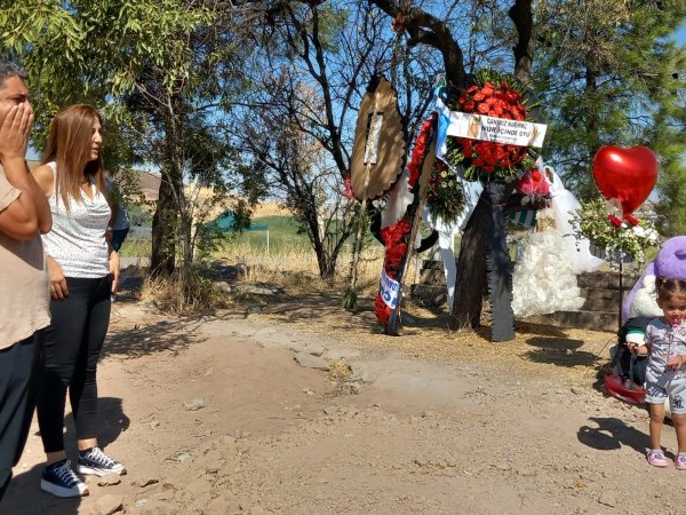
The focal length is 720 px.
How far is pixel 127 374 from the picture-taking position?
5.70 m

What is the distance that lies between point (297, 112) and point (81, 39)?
23.9ft

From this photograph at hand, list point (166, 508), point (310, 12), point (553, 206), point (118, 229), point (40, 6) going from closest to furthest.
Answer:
1. point (166, 508)
2. point (118, 229)
3. point (40, 6)
4. point (553, 206)
5. point (310, 12)

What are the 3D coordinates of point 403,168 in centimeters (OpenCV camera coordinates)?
(62, -91, 729)

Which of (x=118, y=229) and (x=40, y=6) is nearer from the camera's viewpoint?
(x=118, y=229)

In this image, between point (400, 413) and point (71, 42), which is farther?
point (71, 42)

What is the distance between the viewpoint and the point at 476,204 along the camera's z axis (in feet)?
24.1

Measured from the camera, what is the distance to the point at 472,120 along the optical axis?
6.80 meters

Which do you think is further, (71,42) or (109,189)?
(71,42)

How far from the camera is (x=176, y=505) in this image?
11.1 ft

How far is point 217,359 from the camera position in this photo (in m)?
6.01

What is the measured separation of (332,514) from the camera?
3.21 m

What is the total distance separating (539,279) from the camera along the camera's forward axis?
24.7 ft

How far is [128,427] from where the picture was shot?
4.53m

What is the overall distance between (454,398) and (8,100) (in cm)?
345

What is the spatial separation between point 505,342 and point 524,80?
2.80 meters

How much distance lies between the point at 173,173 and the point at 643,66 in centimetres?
712

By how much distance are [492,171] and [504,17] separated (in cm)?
577

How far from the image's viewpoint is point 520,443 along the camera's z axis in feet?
13.2

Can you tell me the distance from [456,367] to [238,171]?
6.57 meters

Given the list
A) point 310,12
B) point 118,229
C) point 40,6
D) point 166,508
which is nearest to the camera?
point 166,508

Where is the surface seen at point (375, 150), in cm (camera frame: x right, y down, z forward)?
(34, -111, 743)

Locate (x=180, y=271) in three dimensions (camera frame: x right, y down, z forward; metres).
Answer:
(-1.96, 0.17, 8.91)
